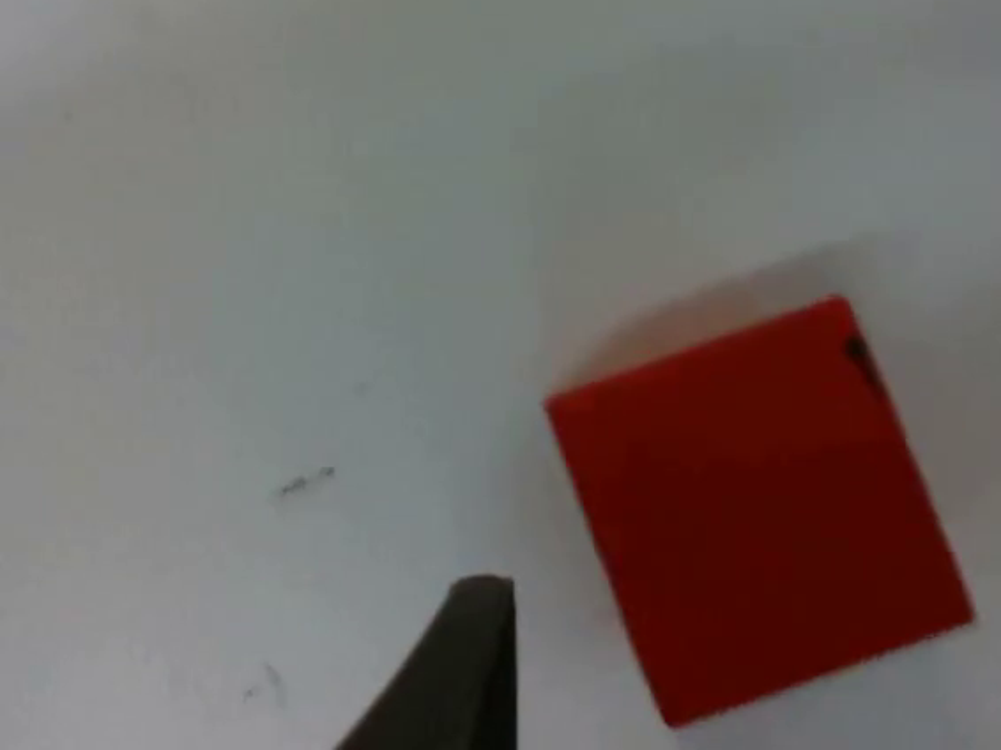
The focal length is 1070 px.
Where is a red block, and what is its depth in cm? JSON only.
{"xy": [771, 545], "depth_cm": 15.8}
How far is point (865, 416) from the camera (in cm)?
16.1
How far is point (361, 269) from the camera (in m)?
0.21
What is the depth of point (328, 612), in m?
0.20
